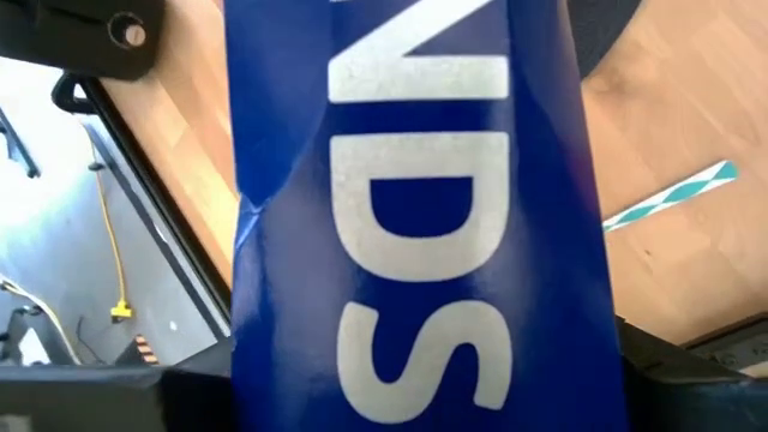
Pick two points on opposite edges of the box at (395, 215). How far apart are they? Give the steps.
Actual size ≈ 5.4 cm
Endpoints: (240, 219), (599, 211)
Apparent size = √((599 - 240)² + (219 - 211)²) = 359 px
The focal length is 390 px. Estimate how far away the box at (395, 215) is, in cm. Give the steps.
Depth = focal length · actual size / apparent size = 390 · 5.4 / 359 = 5.9 cm
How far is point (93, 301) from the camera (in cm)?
226.7
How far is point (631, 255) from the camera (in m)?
0.315
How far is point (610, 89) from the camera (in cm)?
30.2
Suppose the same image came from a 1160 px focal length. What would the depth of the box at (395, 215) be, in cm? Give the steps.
Depth = focal length · actual size / apparent size = 1160 · 5.4 / 359 = 17.4 cm
